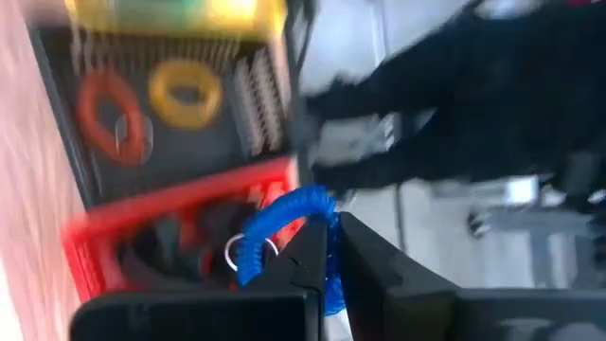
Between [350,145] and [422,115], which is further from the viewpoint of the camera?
[350,145]

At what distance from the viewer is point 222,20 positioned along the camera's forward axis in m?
0.212

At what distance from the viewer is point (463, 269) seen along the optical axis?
186.0 centimetres

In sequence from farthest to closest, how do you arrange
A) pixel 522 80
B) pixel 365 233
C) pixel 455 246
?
pixel 455 246 → pixel 522 80 → pixel 365 233

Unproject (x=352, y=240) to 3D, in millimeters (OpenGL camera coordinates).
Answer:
(13, -18, -82)

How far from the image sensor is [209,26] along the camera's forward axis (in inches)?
8.26

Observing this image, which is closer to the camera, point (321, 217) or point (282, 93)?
point (321, 217)

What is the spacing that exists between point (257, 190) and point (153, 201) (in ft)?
0.281

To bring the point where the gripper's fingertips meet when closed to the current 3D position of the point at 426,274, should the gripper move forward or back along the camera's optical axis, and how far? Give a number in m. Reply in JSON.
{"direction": "back", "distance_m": 0.045}

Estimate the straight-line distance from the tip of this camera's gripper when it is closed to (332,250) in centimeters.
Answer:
1.7

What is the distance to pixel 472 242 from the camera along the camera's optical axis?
1.799 metres

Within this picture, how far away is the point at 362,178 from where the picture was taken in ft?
3.515

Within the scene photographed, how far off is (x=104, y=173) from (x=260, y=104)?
134mm

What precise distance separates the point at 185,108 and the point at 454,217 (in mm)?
1839

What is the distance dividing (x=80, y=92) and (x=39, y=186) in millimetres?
68

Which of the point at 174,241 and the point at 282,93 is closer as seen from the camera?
the point at 174,241

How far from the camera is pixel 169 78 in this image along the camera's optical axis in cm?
25.0

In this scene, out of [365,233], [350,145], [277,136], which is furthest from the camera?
[350,145]

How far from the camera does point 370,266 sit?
0.067 metres

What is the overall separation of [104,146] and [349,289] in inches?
8.29

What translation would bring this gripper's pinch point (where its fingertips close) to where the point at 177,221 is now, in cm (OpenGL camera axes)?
(-9.8, -1.4, -10.1)

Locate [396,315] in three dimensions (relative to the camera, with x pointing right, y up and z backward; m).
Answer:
(0.016, -0.025, -0.053)

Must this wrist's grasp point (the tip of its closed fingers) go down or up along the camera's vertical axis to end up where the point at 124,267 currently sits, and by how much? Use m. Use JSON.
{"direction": "down", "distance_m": 0.041}

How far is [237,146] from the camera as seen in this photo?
0.953 feet

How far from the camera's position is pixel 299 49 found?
1.126 ft

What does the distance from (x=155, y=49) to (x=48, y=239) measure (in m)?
0.146

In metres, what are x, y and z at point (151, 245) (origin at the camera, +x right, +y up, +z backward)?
(-0.099, -0.047, -0.198)
